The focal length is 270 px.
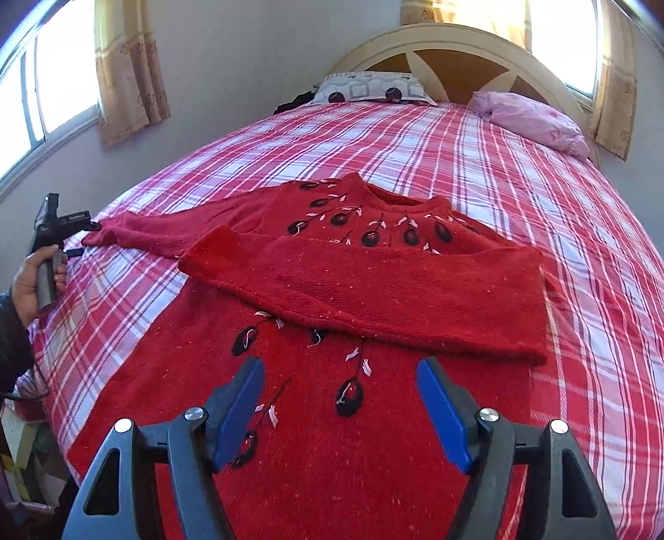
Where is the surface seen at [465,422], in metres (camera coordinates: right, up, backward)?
(0.041, -0.046, -0.065)

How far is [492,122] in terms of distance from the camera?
0.88m

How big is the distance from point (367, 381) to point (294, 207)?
25.6cm

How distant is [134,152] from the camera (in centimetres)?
107.7

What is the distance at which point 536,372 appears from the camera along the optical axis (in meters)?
0.17

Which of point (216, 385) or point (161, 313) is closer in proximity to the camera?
point (216, 385)

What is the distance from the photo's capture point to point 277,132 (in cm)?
74.2

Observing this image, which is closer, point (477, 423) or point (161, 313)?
point (477, 423)

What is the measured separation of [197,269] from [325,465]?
214mm

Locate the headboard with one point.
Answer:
(458, 49)

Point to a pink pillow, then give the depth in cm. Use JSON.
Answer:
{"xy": [531, 118], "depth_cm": 77.5}

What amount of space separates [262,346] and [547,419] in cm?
25.1

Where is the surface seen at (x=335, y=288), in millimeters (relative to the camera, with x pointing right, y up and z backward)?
(3, -17, -245)

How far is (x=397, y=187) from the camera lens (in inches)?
16.09

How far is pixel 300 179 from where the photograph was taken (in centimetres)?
44.0

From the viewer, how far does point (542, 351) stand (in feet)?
0.54

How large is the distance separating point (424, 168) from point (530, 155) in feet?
1.66

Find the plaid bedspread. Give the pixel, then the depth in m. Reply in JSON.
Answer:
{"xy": [488, 166], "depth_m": 0.505}

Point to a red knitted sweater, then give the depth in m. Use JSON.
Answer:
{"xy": [380, 295], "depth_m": 0.235}

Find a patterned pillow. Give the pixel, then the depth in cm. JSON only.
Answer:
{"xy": [372, 90], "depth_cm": 107.4}

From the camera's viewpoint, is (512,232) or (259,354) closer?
(259,354)

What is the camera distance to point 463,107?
113.4 cm
